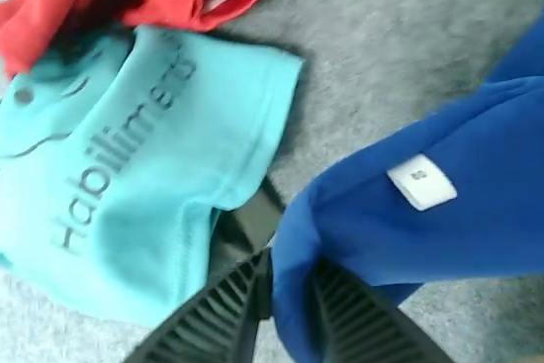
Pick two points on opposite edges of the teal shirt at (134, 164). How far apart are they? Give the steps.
Real size ≈ 16.3 cm
Endpoints: (105, 319), (160, 28)
Apparent size = √((160 - 105)² + (319 - 28)²) = 296 px
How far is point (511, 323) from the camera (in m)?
0.226
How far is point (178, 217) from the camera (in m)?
0.232
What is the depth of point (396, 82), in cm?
24.4
